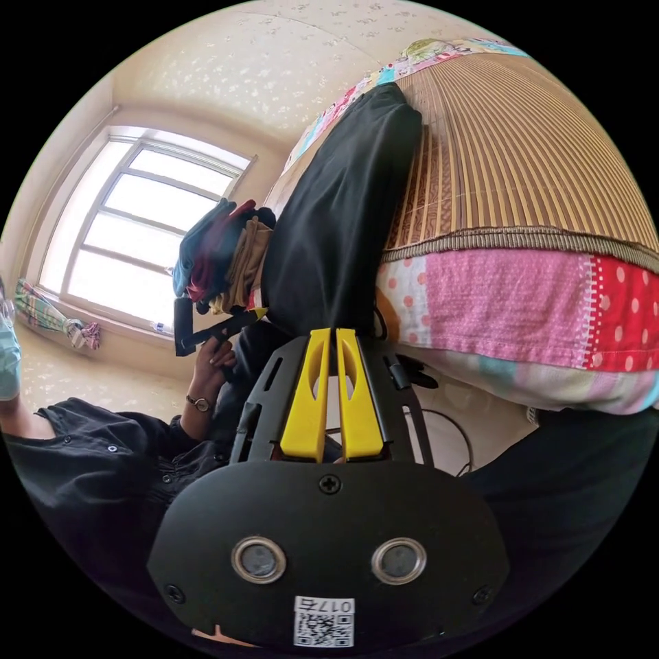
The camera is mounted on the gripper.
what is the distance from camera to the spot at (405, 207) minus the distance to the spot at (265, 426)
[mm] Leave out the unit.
82
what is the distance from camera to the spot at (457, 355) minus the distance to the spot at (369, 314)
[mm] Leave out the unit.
-43
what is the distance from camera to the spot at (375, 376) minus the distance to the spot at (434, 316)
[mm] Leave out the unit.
-42
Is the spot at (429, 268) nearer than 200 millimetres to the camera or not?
yes
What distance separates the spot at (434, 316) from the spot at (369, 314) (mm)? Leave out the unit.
58
